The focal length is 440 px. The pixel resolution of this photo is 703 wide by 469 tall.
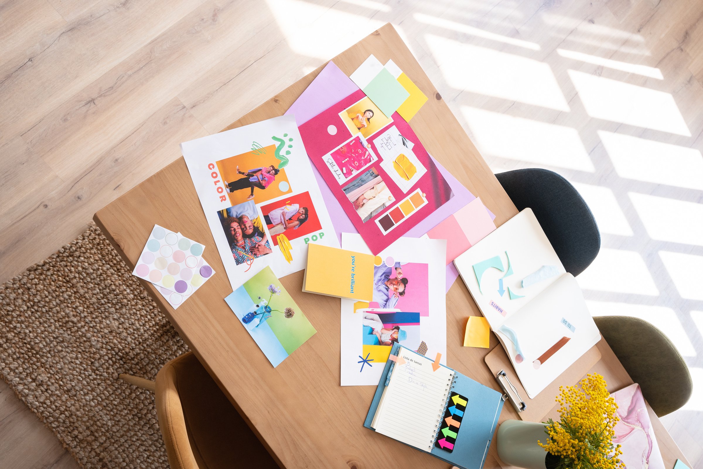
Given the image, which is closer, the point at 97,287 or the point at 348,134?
the point at 348,134

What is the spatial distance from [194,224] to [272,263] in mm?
192

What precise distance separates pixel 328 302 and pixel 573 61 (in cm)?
197

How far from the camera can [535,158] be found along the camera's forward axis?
2117 millimetres

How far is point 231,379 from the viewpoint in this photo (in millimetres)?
930

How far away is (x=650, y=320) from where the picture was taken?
6.66 feet

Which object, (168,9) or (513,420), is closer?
(513,420)

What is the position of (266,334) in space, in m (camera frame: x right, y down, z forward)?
(-0.19, 0.22, 0.96)

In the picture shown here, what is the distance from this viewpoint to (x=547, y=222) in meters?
1.26

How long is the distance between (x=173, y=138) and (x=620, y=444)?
1803 millimetres

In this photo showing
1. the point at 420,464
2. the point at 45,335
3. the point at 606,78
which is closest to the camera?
the point at 420,464

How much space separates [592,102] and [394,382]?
191 centimetres

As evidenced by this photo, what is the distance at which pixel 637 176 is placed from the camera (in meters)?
2.17

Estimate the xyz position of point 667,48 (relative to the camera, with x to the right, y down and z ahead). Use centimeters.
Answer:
(168, -99, 233)

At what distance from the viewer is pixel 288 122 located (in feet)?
3.47

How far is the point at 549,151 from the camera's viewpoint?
7.02 ft

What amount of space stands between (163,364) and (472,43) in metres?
1.96

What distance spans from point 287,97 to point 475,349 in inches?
30.8

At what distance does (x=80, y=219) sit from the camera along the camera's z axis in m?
1.64

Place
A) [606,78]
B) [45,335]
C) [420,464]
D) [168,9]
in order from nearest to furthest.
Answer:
[420,464] → [45,335] → [168,9] → [606,78]

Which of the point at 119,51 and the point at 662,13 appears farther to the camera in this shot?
the point at 662,13

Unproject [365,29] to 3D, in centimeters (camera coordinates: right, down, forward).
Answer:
(6, -94, 201)

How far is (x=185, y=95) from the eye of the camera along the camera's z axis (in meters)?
1.80
